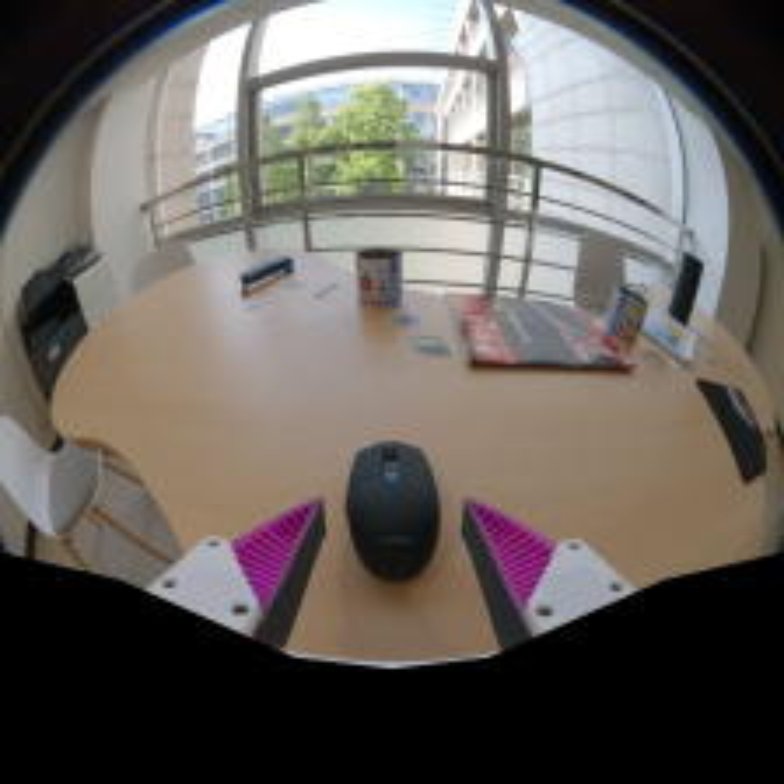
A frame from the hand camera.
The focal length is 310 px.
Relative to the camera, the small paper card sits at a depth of 0.388 m.
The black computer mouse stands 0.038 m high.
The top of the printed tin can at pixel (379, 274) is 0.083 m above the table.
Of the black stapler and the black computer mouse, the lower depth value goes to the black computer mouse.
